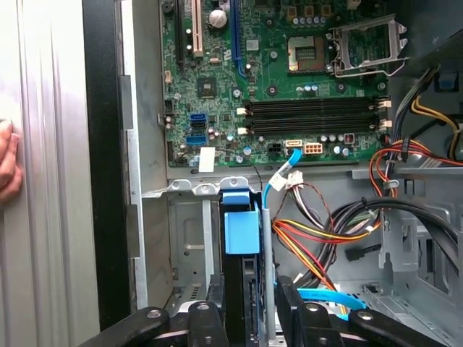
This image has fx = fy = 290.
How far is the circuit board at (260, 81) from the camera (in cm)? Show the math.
Physical span ~ 24.2 cm
Edges: (164, 83), (385, 79)
Span in pixels = sqrt((385 - 164)**2 + (83 - 79)**2) = 221 px
Depth = focal length * physical span / span in pixels = 290 * 24.2 / 221 = 31.8 cm
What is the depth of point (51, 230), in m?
0.343
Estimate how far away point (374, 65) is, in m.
0.293
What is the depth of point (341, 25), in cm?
30.6
